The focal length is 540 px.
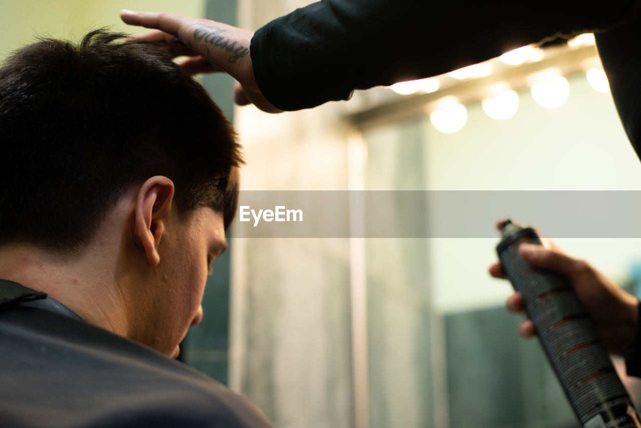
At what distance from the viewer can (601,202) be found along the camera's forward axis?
2.00 m

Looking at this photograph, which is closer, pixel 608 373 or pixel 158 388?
pixel 158 388

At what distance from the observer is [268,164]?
6.97 feet

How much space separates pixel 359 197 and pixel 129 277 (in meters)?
2.01

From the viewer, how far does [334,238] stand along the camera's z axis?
8.01 ft

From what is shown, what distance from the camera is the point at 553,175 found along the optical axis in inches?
83.5

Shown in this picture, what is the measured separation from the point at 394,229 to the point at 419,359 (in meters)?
0.57

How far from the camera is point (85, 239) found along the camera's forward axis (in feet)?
1.95

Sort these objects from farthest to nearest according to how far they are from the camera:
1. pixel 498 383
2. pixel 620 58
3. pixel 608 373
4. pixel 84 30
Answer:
pixel 498 383 > pixel 84 30 > pixel 608 373 > pixel 620 58

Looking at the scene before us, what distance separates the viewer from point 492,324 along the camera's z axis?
7.13 ft

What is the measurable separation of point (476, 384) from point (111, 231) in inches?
74.7

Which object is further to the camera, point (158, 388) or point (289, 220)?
point (289, 220)

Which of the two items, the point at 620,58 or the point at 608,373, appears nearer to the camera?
the point at 620,58

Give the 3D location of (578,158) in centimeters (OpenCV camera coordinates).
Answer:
(99, -21, 208)

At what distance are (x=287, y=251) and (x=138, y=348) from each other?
169cm

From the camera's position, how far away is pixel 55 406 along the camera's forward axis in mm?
372

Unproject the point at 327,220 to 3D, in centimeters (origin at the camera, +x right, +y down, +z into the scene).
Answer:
(3, 3, 242)

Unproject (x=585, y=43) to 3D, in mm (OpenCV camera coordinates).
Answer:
(1029, -661, 2113)

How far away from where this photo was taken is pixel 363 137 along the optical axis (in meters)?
2.65

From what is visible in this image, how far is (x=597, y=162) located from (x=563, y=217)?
9.4 inches

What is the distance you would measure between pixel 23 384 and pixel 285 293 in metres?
1.74

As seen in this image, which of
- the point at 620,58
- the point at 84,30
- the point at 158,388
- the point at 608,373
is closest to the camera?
the point at 158,388

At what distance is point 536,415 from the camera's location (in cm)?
200
